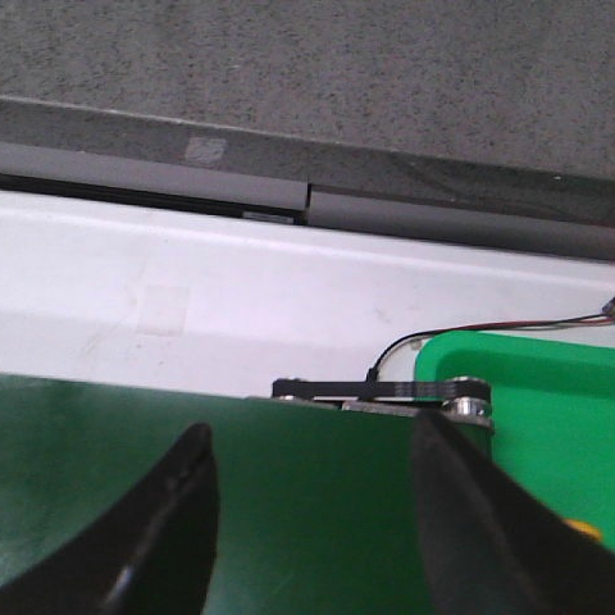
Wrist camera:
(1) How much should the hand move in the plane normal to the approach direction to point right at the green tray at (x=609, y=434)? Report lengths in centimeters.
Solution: right by 18.4cm, then down by 15.2cm
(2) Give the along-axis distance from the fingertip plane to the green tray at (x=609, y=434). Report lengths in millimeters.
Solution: 245mm
